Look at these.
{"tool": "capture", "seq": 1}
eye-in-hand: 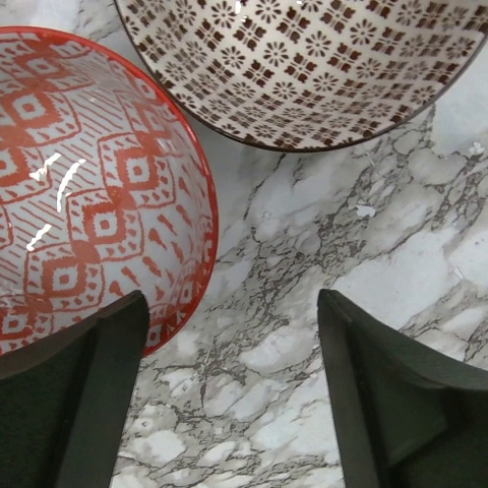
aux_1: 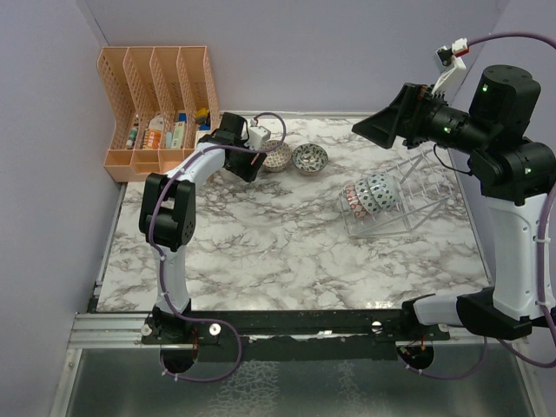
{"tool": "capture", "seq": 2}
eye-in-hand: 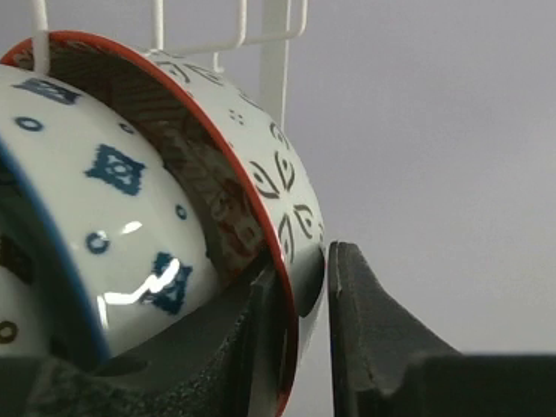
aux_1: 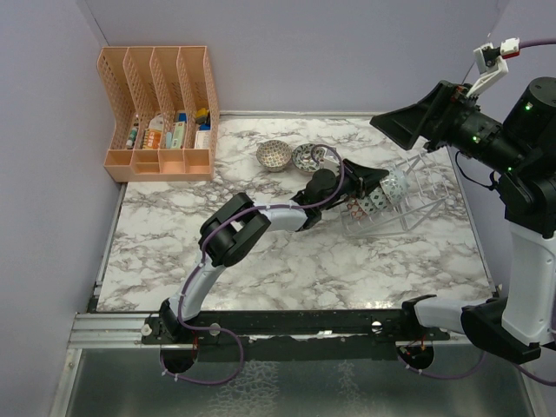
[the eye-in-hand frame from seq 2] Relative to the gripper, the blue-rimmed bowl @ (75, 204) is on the left.
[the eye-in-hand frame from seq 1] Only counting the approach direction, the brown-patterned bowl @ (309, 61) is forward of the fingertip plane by 7.7 cm.
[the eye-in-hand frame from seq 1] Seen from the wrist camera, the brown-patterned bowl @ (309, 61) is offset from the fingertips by 3.1 cm to the right.
